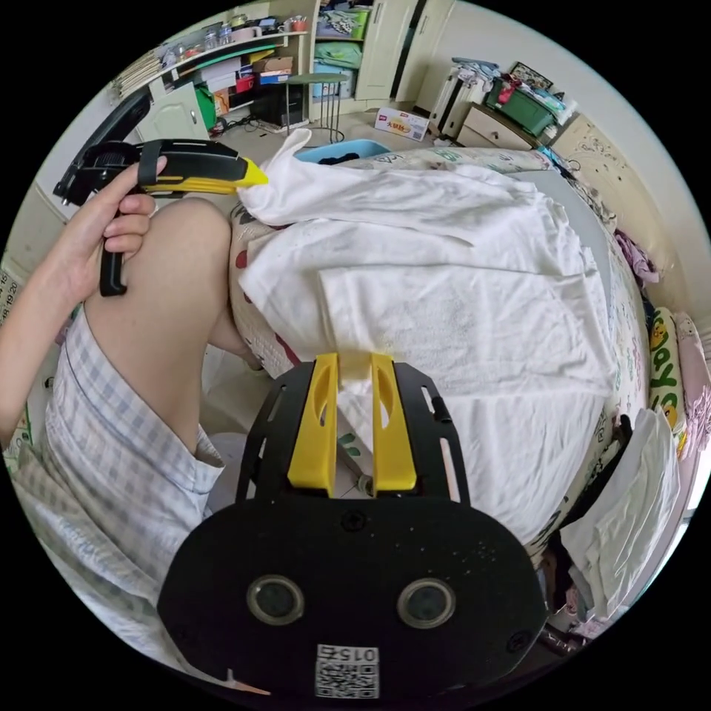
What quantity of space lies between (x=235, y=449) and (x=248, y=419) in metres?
0.155

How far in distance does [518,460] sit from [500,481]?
37 millimetres

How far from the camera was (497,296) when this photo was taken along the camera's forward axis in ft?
0.724

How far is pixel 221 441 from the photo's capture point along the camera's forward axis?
0.605 m

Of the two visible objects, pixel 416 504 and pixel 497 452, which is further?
pixel 497 452

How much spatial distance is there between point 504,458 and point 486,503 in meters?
0.074

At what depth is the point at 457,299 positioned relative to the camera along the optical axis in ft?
0.690

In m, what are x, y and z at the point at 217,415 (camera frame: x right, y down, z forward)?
(-0.550, 0.218, 0.698)

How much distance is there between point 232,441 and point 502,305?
813 millimetres

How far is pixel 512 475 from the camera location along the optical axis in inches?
8.17

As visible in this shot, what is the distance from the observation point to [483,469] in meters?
0.212

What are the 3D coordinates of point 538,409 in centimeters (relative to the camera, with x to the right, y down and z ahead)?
(25.5, 6.9, 22.1)

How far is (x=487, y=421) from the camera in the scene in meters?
0.211

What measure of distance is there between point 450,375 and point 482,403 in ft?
0.187

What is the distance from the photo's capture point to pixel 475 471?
21.4 centimetres

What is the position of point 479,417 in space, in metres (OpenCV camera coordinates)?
(0.142, 0.066, 0.211)

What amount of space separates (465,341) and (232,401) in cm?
80.3

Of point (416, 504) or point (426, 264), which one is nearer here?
point (416, 504)

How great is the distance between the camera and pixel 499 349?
0.702ft

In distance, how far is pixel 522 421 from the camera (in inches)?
8.45
